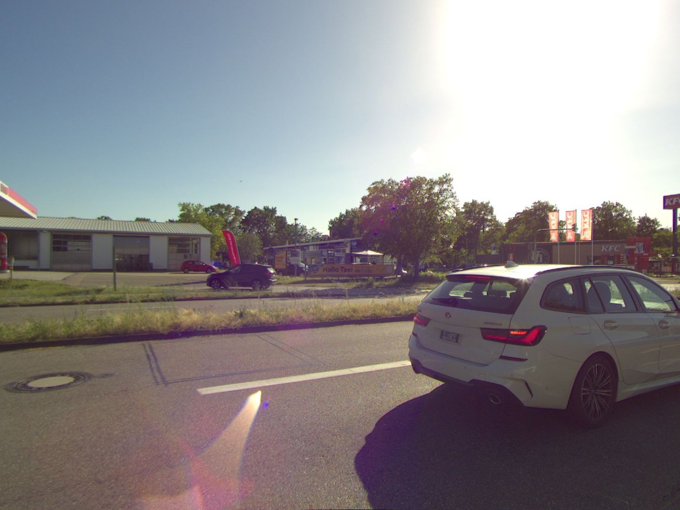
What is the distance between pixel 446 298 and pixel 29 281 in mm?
27963

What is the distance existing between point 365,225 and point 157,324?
25503mm

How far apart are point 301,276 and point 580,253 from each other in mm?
60231

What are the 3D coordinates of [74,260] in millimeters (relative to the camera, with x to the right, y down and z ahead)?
(-30473, 645, 49197)

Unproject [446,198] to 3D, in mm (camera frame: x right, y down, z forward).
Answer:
(8756, -4427, 34030)

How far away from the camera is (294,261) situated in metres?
35.7

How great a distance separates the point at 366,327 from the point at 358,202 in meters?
23.9

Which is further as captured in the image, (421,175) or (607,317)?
(421,175)

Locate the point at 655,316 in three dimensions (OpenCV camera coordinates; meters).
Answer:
(3.34, 0.62, 4.30)

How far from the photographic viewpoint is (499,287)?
397 centimetres

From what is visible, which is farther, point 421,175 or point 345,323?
point 421,175

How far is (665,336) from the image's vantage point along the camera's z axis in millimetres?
4368

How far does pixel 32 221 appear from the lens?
4835 centimetres

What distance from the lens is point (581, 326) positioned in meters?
3.71

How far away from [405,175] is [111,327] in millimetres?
28033

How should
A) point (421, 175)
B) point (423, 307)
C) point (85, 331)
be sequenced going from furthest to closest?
point (421, 175) > point (85, 331) > point (423, 307)

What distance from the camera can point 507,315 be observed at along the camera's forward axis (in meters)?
3.57

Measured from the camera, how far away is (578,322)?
147 inches

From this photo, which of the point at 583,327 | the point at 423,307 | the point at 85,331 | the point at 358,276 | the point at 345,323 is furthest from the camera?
the point at 358,276

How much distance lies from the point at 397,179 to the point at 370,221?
155 inches

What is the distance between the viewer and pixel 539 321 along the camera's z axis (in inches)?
139

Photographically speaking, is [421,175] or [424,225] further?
[424,225]

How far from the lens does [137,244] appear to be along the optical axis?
52.3 metres
